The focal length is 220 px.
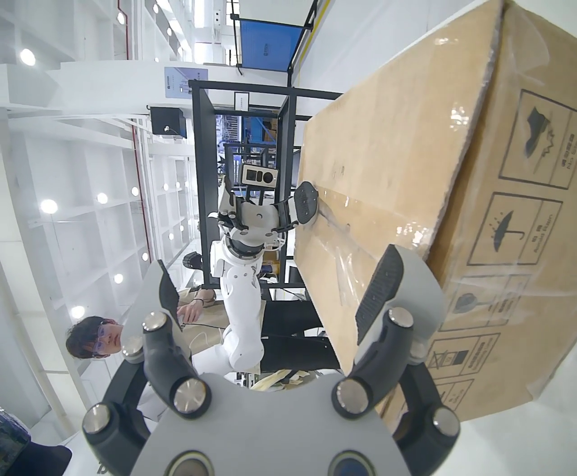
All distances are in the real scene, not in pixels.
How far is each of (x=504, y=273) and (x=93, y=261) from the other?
16.360ft

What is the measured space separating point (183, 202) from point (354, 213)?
622.7 centimetres

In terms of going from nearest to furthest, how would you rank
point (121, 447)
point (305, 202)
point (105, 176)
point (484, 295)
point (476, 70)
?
point (121, 447) → point (476, 70) → point (484, 295) → point (305, 202) → point (105, 176)

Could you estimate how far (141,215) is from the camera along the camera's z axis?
5.098 m

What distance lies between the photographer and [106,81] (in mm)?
2775

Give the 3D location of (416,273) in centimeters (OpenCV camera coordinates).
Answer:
(5.0, 1.3, 8.0)

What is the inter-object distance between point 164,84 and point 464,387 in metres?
4.051

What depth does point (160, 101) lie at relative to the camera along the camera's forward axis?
9.789ft

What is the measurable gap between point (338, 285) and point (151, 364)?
0.166m

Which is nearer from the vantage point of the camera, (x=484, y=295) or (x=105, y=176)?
(x=484, y=295)

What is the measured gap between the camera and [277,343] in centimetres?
94.0

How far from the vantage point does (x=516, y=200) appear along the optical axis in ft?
0.288

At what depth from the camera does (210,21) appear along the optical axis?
410.2 centimetres

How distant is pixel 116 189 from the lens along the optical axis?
4.342m

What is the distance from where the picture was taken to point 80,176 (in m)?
3.495

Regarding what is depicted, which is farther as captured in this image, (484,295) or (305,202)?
(305,202)

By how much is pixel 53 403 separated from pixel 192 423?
163.44 inches

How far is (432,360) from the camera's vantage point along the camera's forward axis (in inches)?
4.76

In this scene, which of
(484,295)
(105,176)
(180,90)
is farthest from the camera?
(105,176)

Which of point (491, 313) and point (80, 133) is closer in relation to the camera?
point (491, 313)

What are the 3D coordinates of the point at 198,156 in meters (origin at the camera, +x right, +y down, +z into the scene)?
(-0.308, -0.297, 0.774)

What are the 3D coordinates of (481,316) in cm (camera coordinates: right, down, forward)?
(10.7, 4.1, 11.2)

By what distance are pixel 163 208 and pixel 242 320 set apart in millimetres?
5759
